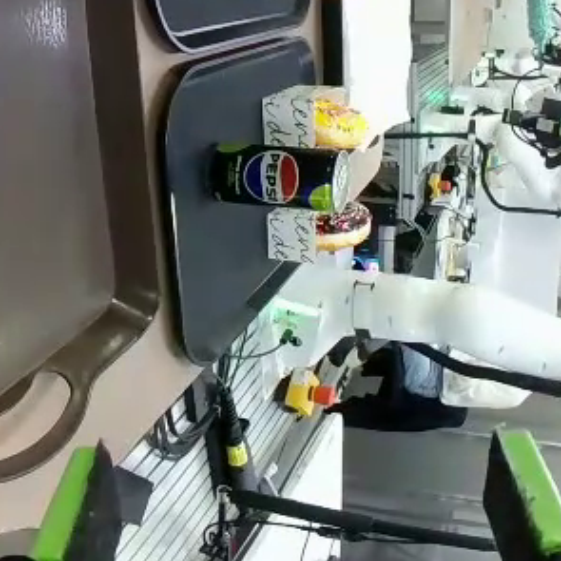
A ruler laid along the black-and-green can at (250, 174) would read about 11.9 cm.
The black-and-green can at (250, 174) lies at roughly 56.9 cm from the camera.
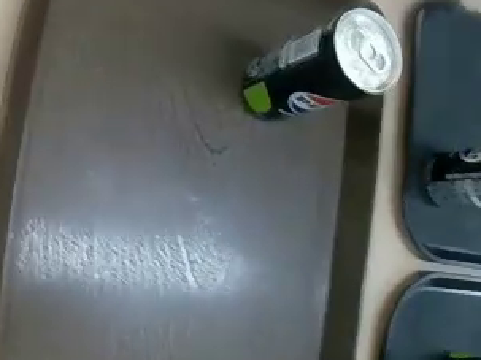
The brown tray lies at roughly 39.5 cm from the camera.
